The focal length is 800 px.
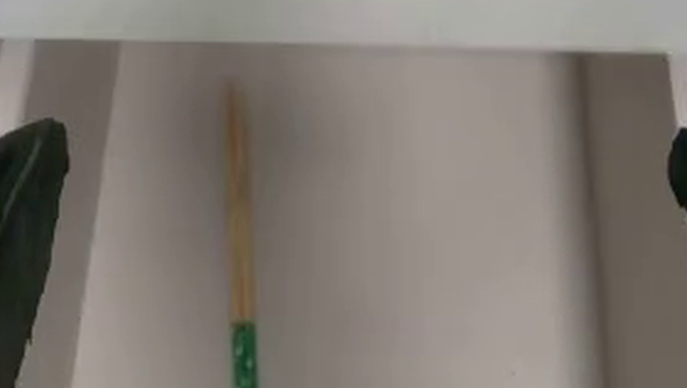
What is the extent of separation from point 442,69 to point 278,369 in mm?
226

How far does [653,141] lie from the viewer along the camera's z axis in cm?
40.0

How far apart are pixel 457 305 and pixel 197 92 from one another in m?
0.22

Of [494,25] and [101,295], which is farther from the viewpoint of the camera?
[101,295]

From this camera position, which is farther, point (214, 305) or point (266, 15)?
point (214, 305)

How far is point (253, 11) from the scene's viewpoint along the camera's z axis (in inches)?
12.37

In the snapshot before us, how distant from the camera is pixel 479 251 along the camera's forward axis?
1.662 ft

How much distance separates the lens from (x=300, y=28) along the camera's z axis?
0.33m

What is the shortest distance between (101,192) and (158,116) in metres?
0.06

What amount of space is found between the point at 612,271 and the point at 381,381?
0.15 metres

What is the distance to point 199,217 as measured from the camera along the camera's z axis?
516mm

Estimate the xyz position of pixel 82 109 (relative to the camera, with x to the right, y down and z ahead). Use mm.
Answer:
(-155, -50, 466)

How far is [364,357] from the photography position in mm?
491

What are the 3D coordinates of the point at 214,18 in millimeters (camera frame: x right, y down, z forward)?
(-53, -71, 320)

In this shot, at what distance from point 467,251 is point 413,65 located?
13.4 cm

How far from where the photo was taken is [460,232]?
20.11 inches

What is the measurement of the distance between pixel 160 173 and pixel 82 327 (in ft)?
0.36

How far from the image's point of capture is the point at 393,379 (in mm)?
486

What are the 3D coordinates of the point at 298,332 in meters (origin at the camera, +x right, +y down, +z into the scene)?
(-0.029, 0.085, 0.496)

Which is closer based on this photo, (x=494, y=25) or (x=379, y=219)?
(x=494, y=25)

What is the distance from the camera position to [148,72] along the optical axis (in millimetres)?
534
